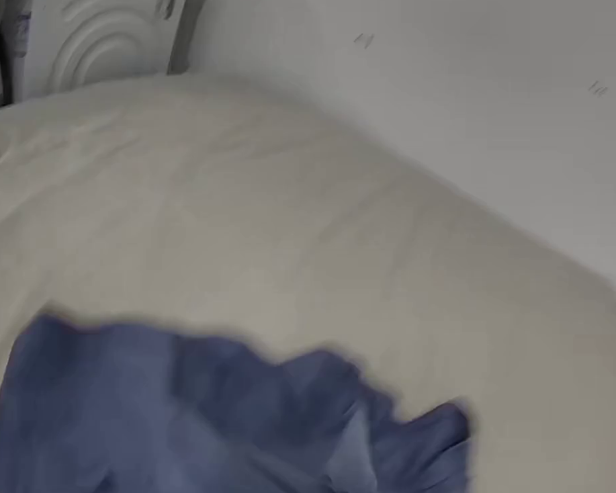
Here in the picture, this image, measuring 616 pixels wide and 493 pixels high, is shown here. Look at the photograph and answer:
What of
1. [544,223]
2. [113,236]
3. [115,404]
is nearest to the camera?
[115,404]

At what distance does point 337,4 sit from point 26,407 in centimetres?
121.7

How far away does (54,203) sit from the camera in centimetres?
42.6

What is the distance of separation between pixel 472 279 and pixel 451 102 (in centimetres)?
64.1

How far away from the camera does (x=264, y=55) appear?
119.8 cm

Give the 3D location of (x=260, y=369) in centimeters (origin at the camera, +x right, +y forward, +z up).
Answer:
(-4.1, 30.2, -10.0)

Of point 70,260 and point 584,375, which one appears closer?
point 70,260

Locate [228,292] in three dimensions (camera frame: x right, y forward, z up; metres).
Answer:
(-0.083, 0.392, -0.046)

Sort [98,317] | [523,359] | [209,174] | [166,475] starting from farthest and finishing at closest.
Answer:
[209,174] > [523,359] > [98,317] > [166,475]

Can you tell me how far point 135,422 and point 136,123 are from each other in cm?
61.8

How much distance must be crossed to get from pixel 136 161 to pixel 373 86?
77.4 cm

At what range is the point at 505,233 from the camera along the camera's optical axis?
86.5cm

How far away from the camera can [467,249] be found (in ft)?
2.24

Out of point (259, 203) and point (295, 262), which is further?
point (259, 203)

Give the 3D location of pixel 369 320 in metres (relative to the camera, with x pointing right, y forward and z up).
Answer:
(0.069, 0.422, -0.084)

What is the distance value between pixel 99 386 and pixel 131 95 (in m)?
0.78

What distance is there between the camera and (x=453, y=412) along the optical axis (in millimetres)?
326

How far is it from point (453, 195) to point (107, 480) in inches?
37.57

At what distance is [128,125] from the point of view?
665mm

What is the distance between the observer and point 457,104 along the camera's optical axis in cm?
99.9

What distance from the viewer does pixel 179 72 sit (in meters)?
1.35

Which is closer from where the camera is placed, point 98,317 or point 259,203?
point 98,317

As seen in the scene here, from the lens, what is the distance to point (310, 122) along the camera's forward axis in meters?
1.01
